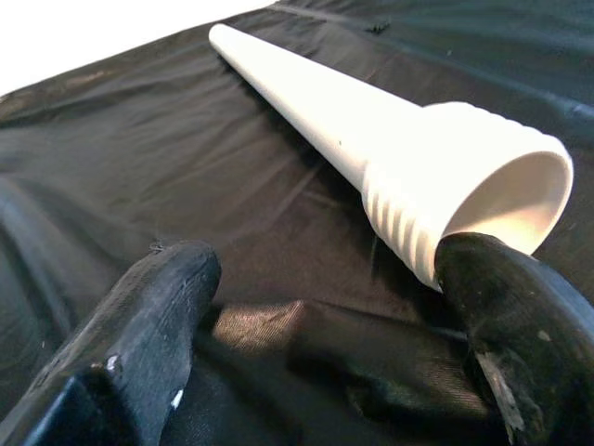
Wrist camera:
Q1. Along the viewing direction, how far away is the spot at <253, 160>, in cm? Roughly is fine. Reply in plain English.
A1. The spot at <253, 160> is at a depth of 19 cm.

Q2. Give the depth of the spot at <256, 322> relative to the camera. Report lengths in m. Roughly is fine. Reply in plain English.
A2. Seen from the camera, the spot at <256, 322> lies at a depth of 0.11 m.

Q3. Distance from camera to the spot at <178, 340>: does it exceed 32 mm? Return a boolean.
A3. True

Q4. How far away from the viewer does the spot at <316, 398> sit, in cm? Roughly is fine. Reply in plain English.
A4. The spot at <316, 398> sits 10 cm from the camera.

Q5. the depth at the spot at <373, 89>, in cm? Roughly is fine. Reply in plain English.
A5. Seen from the camera, the spot at <373, 89> lies at a depth of 15 cm.

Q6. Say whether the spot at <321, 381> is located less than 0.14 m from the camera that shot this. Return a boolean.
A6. True

